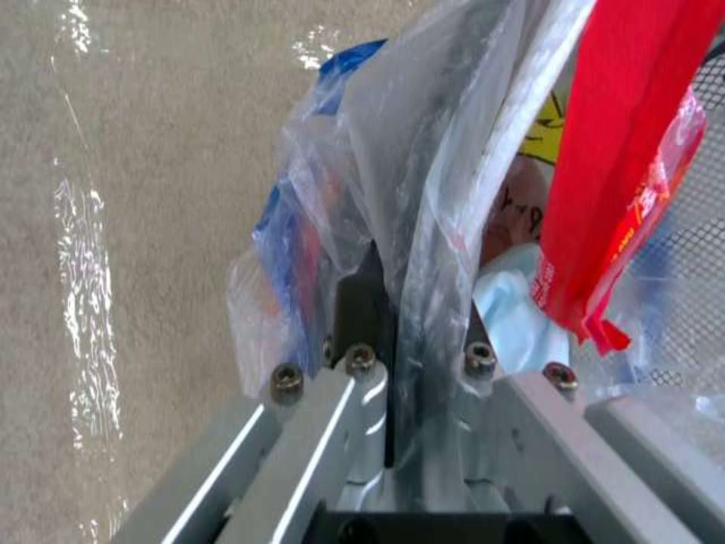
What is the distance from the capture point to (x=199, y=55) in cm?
40.8

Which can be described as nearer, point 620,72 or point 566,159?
point 620,72

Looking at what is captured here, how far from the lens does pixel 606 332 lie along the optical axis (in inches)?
6.72

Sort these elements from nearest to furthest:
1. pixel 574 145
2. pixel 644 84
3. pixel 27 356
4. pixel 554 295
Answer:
pixel 644 84 → pixel 574 145 → pixel 554 295 → pixel 27 356

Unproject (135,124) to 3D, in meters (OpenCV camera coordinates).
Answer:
(-0.237, -0.117, 0.385)

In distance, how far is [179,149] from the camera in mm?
401

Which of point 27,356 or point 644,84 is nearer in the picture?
point 644,84

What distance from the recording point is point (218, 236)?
1.375 ft

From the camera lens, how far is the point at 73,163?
36.6cm

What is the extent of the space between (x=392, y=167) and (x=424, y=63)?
25 mm

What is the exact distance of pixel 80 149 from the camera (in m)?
0.368

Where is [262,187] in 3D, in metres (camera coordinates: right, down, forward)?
(-0.116, -0.075, 0.435)

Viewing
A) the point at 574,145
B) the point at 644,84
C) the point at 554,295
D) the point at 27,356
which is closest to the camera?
the point at 644,84

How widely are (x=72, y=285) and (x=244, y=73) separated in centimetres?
24.6

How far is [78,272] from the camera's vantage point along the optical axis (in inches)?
14.52

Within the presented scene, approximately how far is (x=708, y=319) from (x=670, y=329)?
0.053ft

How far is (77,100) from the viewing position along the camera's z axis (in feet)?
1.205

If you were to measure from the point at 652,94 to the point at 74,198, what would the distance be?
45.4 centimetres

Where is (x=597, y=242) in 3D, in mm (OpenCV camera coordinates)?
(79, -7, 122)

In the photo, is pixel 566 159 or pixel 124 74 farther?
pixel 124 74

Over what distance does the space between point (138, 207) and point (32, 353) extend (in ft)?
0.474

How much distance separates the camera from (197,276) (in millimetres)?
412

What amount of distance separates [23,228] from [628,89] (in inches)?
18.59
